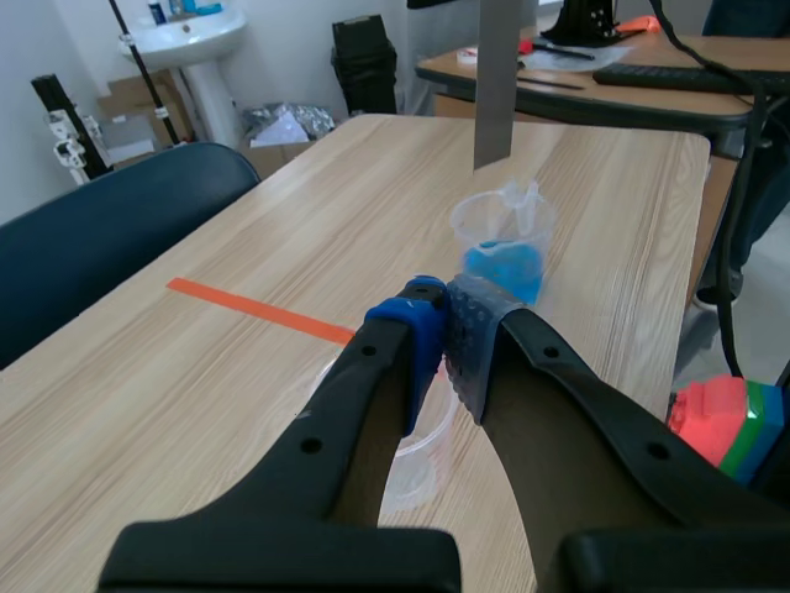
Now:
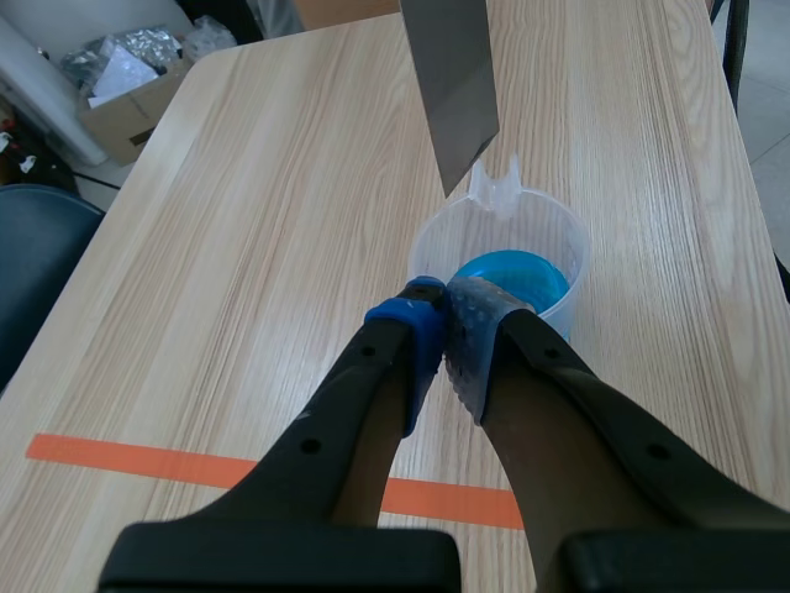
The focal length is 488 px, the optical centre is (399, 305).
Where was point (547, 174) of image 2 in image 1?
[562, 224]
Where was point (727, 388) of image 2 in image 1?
[626, 347]
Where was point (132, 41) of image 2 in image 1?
[300, 111]
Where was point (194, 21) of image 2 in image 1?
[351, 111]
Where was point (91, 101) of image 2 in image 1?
[252, 142]
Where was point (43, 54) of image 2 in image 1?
[232, 102]
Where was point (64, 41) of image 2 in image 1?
[252, 98]
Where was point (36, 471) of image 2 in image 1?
[169, 294]
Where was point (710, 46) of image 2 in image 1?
[698, 184]
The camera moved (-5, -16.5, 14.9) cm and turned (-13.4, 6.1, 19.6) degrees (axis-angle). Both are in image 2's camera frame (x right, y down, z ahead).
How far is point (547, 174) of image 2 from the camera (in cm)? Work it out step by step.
Same point in image 1: (562, 224)
Lens distortion: small
With the camera's turn undone = (562, 224) rotated by (13.4, -6.1, -19.6) degrees = (459, 60)
Parallax in y = 60 - 174 = -114 px
Pixels from centre = 60 - 305 = -245 px
Depth = (focal length × move down - pixels from centre × move ahead) / parallax = (488 × (-16.5) - (-245) × 14.9) / (-114) = (-8052 - (-3650.5)) / (-114) = -4401.5 / (-114) = 38.6 cm
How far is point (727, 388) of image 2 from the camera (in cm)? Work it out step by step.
Same point in image 1: (626, 347)
Lens distortion: small
With the camera's turn undone = (626, 347) rotated by (13.4, -6.1, -19.6) degrees = (553, 166)
Parallax in y = 166 - 388 = -222 px
Pixels from centre = 166 - 305 = -139 px
Depth = (focal length × move down - pixels from centre × move ahead) / parallax = (488 × (-16.5) - (-139) × 14.9) / (-222) = (-8052 - (-2071.1)) / (-222) = -5980.9 / (-222) = 26.9 cm
